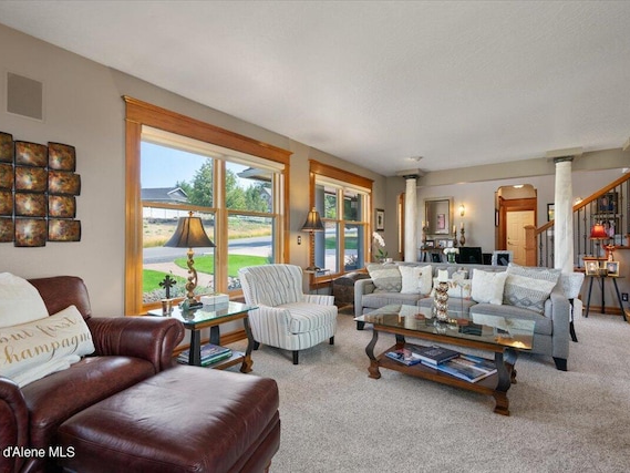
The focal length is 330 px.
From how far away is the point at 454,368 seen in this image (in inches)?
100

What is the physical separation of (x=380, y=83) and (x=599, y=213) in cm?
530

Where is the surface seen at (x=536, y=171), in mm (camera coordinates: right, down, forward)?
(3860, -1140, 5715)

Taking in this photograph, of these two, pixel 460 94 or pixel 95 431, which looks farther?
pixel 460 94

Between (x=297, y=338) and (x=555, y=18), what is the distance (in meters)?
3.10

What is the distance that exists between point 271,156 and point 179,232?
204 cm

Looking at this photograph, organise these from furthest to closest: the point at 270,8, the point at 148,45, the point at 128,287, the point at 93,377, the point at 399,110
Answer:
the point at 399,110, the point at 128,287, the point at 148,45, the point at 270,8, the point at 93,377

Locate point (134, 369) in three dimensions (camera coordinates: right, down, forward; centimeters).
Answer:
(-98, 72, 179)

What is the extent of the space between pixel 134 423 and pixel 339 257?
5035 mm

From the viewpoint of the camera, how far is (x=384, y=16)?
2.10 m

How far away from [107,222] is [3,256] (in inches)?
27.5

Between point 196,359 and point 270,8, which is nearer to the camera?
point 270,8

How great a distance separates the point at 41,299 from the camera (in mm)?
1999

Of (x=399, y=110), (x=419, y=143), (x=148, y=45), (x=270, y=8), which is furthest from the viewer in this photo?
(x=419, y=143)

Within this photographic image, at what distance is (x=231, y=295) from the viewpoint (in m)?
3.94

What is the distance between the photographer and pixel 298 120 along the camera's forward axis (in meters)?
3.98

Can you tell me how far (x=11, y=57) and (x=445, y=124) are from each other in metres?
4.18

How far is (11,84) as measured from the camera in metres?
2.28

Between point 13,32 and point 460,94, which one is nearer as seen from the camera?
point 13,32

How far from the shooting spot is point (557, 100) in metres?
3.37

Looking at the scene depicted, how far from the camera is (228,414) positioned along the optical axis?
1.31 meters

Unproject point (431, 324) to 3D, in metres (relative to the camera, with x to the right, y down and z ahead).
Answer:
(0.99, 0.75, 2.80)

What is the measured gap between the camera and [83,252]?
104 inches
